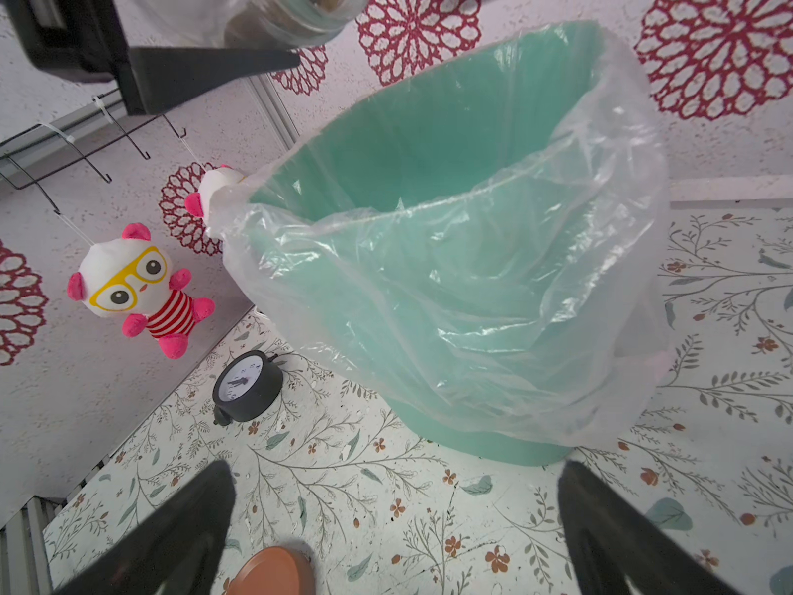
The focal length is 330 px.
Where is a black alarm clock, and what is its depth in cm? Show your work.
Location: (246, 390)
Edges: (213, 393), (282, 379)
Size in pixels = √((282 - 213)² + (393 - 379)²) = 70 px
Physical size ≈ 9.7 cm
Distance = focal length × physical size / size in pixels = 330 × 9.7 / 70 = 45.7 cm
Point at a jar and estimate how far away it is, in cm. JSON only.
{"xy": [236, 23], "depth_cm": 14.7}
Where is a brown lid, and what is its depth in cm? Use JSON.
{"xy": [276, 573], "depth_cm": 29.4}
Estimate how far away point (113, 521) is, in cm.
43.5
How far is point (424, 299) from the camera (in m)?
0.143
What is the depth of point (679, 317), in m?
0.328
